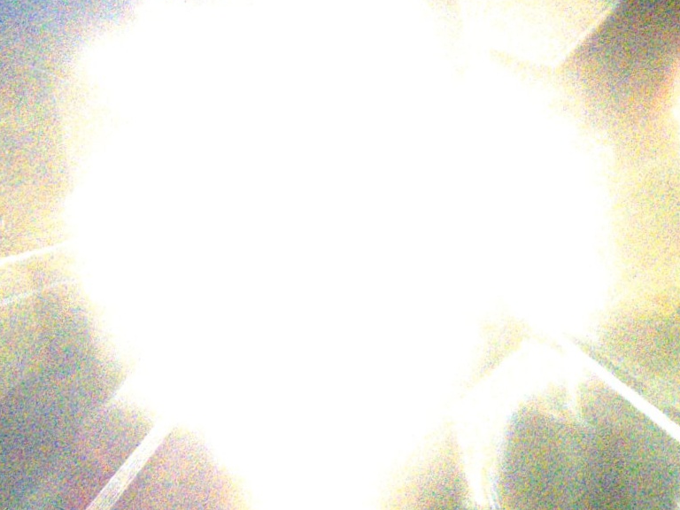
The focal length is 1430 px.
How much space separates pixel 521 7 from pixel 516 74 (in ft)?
9.15

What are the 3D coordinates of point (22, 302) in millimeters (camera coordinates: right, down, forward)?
(-4473, 628, 20775)

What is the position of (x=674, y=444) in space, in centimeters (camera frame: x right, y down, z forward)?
(224, 121, 950)

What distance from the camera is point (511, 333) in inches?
1958

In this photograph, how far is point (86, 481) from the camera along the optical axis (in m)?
7.78

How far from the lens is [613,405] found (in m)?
11.1

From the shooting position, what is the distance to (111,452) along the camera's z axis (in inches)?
334

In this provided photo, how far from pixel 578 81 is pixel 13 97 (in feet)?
86.4

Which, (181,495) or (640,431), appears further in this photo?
(640,431)

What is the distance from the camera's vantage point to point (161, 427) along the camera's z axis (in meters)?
9.68

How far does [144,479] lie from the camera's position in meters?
8.13

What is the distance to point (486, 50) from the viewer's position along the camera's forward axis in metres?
49.2

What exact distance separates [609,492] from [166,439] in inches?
120

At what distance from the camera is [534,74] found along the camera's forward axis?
48.9m

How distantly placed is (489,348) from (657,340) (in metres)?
34.7

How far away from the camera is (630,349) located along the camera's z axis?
45.1 ft

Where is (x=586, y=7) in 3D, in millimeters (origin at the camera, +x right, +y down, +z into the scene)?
(5851, -5612, 33483)

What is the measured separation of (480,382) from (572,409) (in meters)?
30.0

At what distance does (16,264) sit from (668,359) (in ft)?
62.9
